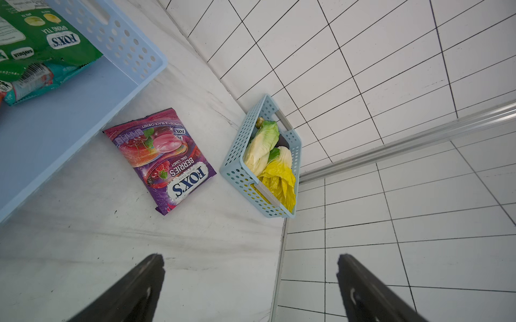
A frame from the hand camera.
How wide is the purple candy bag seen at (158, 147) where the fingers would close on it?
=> About 118 mm.
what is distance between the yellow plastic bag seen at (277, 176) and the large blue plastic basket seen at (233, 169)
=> About 137 mm.
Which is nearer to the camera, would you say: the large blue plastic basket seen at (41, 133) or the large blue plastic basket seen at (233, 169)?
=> The large blue plastic basket seen at (41, 133).
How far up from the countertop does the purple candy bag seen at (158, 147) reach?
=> About 27 mm.
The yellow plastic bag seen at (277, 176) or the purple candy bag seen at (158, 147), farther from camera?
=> The yellow plastic bag.
